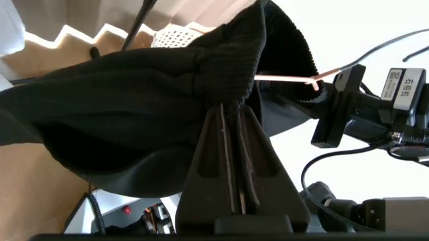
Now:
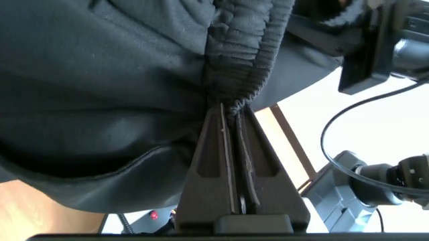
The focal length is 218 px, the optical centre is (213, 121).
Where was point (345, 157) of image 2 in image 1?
[318, 189]
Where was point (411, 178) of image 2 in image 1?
[370, 217]
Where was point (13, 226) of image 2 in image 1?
out of view
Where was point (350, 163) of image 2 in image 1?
[321, 195]
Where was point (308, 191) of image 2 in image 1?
hidden
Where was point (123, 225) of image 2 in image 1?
[95, 215]
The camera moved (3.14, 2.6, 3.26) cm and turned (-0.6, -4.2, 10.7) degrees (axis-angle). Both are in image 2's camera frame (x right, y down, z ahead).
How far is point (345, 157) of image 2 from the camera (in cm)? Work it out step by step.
In image 1: (318, 189)
Lens distortion: small
With the camera's turn undone = (318, 189) rotated by (0.6, 4.2, -10.7) degrees = (349, 166)
Shift in y = 166 - 157 = 9 px, too small to triangulate
Estimated depth: about 49.9 cm
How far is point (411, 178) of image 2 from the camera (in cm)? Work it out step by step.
In image 1: (370, 217)
Lens distortion: small
With the camera's turn undone = (370, 217) rotated by (0.6, 4.2, -10.7) degrees = (411, 186)
Shift in y = 186 - 178 = 8 px, too small to triangulate
Estimated depth: about 38.4 cm
